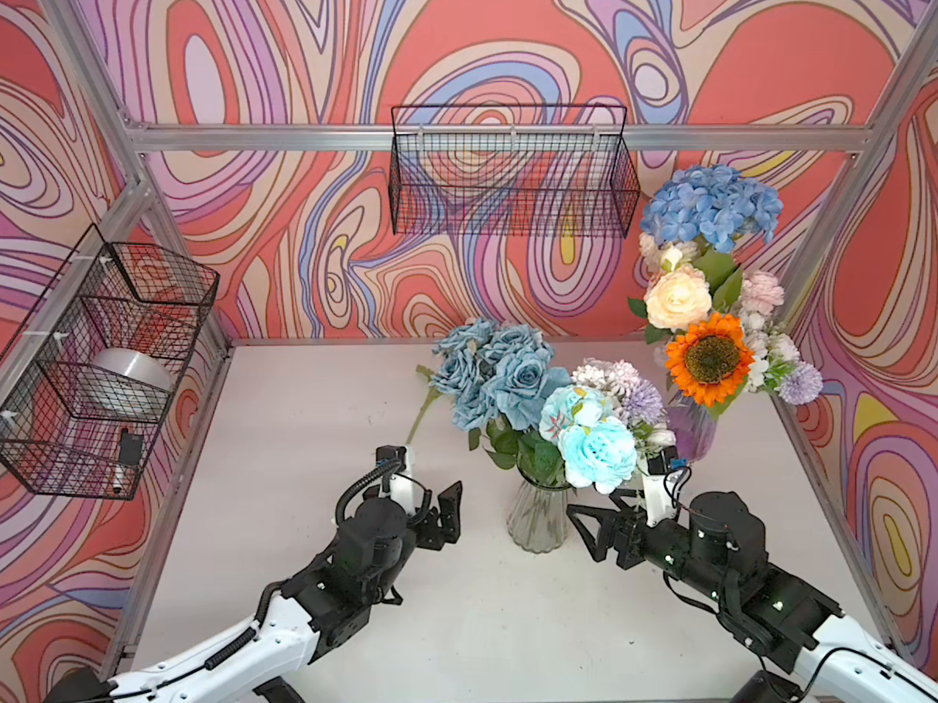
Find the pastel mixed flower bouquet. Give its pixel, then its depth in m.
(776, 366), 0.792 m
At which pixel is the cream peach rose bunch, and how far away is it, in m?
(687, 285), 0.726 m
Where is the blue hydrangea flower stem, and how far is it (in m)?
(718, 206), 0.752 m
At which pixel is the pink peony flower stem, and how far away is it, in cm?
(761, 293), 85.8 cm
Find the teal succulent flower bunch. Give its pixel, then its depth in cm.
(494, 377), 66.9 cm
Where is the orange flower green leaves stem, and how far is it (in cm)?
(710, 362), 68.0 cm
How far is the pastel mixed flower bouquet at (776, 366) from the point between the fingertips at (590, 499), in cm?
32.4
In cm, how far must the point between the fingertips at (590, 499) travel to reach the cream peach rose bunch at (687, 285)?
30.7
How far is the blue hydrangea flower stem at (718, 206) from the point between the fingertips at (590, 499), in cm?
42.7
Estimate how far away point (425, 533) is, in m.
0.72
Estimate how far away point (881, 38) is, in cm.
84.8
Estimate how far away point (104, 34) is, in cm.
81.8
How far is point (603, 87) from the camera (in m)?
0.90
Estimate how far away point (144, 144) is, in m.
0.91
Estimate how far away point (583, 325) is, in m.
1.26
